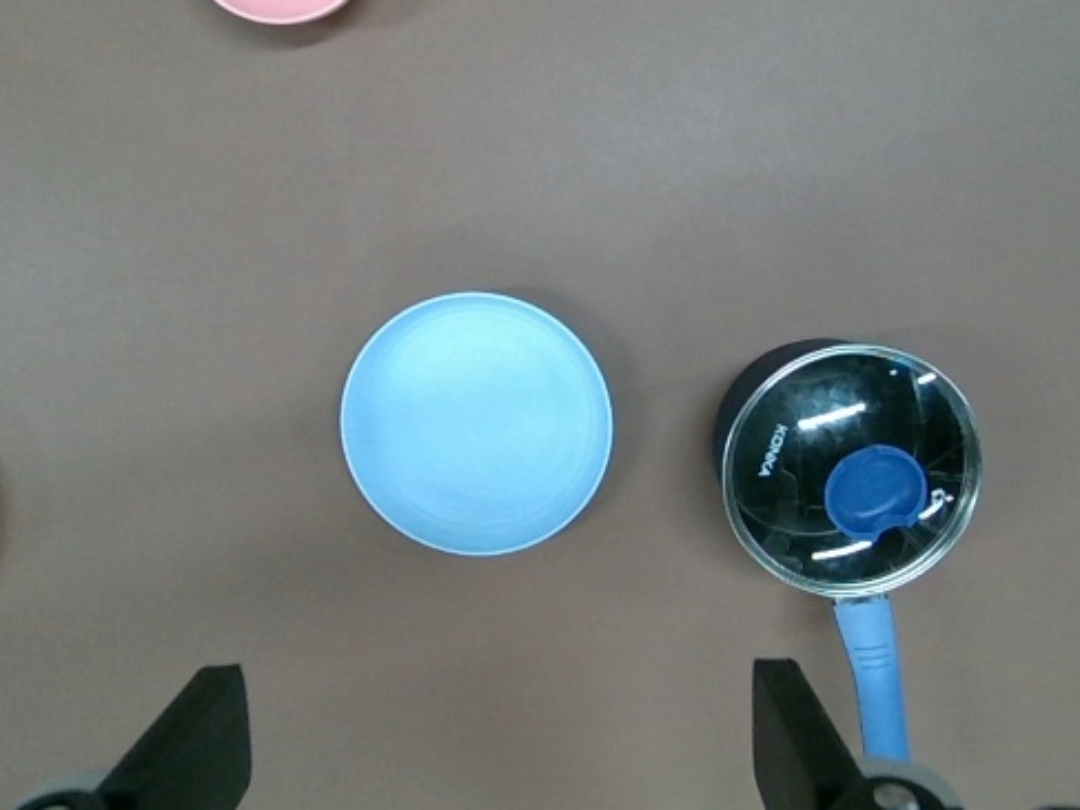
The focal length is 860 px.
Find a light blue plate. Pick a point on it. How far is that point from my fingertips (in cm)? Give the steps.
Where the fingertips would meet: at (501, 677), depth ≈ 16.4 cm
Light blue plate: at (475, 407), depth ≈ 65.2 cm
Forward = object depth - fingertip depth = 65.2 - 16.4 = 48.8 cm
Right of the fingertips ≈ -5.1 cm
Down from the fingertips ≈ -2.8 cm
Straight-line distance = √(forward² + right² + down²) = √(48.8² + (-5.1)² + (-2.8)²) = 49.1 cm
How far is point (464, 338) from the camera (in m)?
0.64
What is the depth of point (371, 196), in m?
0.63
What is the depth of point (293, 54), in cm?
61.8
